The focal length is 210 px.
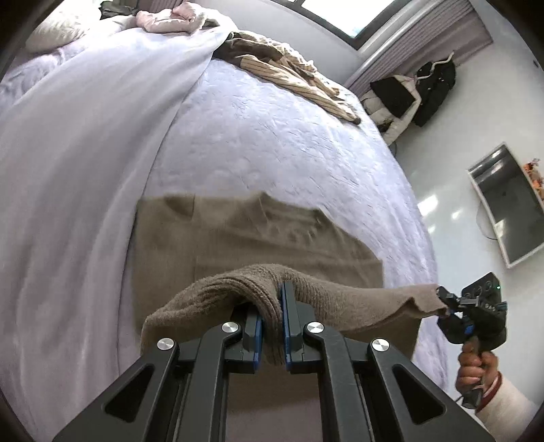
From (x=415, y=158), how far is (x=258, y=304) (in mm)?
1919

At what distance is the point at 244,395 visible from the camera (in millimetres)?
194

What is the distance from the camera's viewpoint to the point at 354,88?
1385 millimetres

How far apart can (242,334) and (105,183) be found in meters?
0.276

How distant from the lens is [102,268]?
0.581 feet

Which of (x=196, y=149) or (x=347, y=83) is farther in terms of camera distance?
(x=347, y=83)

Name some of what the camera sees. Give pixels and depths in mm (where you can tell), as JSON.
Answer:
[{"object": "brown knit sweater", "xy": [258, 245], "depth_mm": 312}, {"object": "pillow", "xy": [54, 30]}, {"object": "lavender bedspread", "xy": [272, 143], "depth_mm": 443}, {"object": "pink garment", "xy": [169, 18]}, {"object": "striped tan garment", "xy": [289, 74], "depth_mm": 657}]

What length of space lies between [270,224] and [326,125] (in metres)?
0.508

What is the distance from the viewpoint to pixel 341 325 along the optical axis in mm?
130

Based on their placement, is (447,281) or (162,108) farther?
(447,281)

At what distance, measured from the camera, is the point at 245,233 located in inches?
12.24

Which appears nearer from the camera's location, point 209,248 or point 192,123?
point 209,248

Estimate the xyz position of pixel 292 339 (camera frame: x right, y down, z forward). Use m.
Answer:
(0.007, 0.040, 0.070)

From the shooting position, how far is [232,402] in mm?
185

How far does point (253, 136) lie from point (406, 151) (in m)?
1.737

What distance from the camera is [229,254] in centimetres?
28.2

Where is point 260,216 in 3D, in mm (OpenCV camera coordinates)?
(-20, -25, 338)

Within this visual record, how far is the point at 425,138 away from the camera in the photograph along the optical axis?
1326 mm
